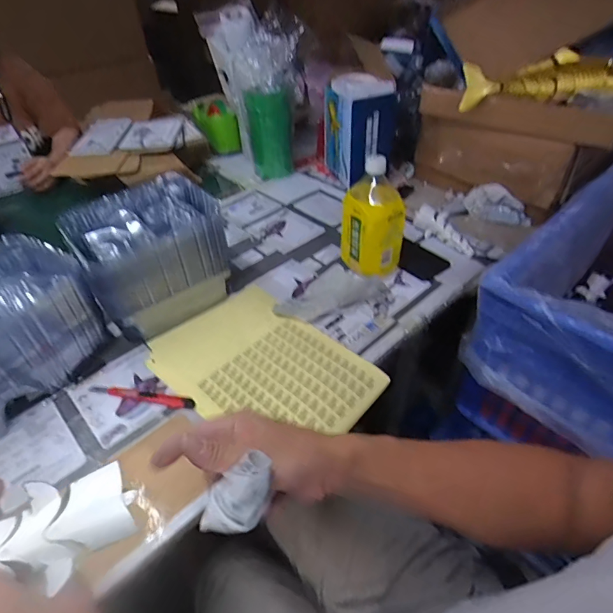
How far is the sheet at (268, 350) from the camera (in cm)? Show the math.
Opposite edges: (182, 324), (346, 433)
Real span ≈ 28.5 cm
Span in the image = √((346 - 182)² + (433 - 324)²) = 197 px
Focal length ≈ 400 px
Distance from the camera = focal length × real span / span in the image = 400 × 28.5 / 197 = 57.9 cm
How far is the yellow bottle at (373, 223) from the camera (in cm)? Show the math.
Opposite edges: (377, 153), (370, 276)
Real span ≈ 21.2 cm
Span in the image = √((377 - 370)² + (276 - 153)²) = 123 px
Distance from the camera = focal length × real span / span in the image = 400 × 21.2 / 123 = 68.9 cm
